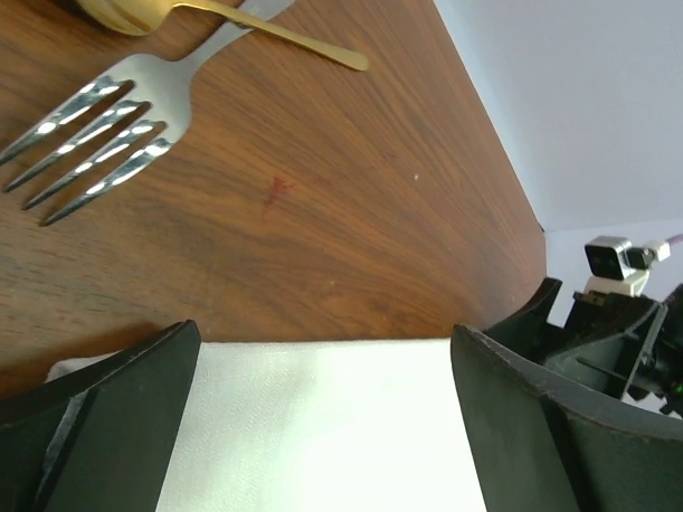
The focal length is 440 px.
Which is nearer to us in this shot, the spot at x=481, y=8 or the spot at x=268, y=226? Format: JSON
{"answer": "spot at x=268, y=226"}
Which of these two is further from the camera: the spot at x=459, y=420, the spot at x=571, y=256? Format: JSON
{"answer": "spot at x=571, y=256"}
What's the 3D distance the spot at x=447, y=413 to the spot at x=481, y=8, in centimeters? Format: JSON
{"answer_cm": 41}
hey which is further back, the spot at x=277, y=502 or the spot at x=447, y=413
Format: JSON
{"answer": "spot at x=447, y=413"}
